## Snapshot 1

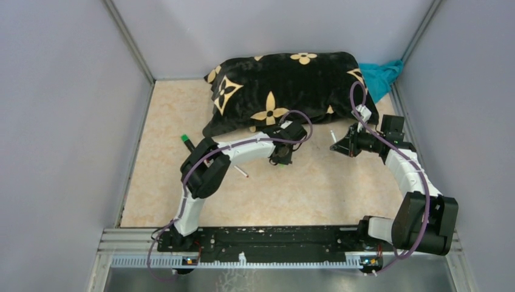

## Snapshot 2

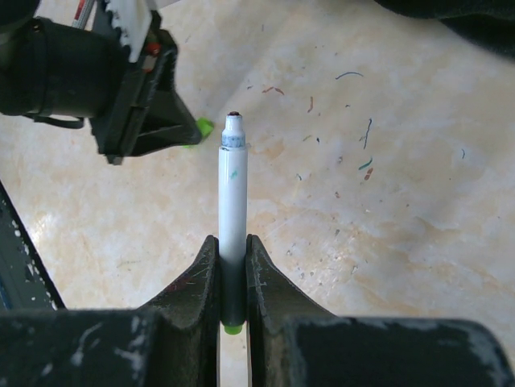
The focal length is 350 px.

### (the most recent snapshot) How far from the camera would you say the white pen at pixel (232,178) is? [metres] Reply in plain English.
Approximately 0.107m.

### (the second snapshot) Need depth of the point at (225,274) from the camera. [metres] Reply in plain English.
I'd say 0.100m.

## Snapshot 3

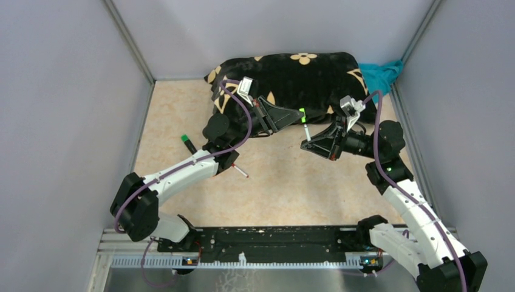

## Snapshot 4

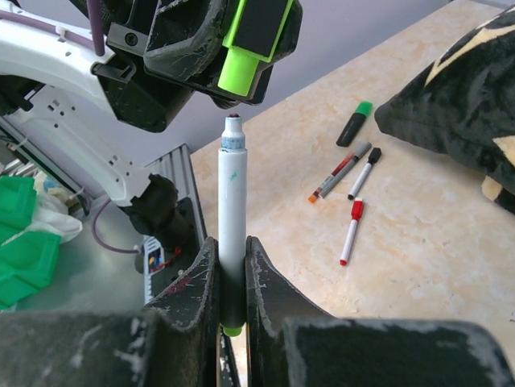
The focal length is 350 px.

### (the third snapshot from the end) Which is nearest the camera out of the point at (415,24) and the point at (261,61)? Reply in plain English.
It's the point at (415,24).

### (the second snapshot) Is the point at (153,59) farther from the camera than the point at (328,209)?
no

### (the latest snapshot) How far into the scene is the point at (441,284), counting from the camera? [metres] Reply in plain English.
0.413m from the camera.

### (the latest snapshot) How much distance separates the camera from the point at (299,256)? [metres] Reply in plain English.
Close to 0.523m.

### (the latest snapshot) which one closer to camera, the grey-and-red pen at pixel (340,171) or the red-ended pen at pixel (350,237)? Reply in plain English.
The red-ended pen is closer.

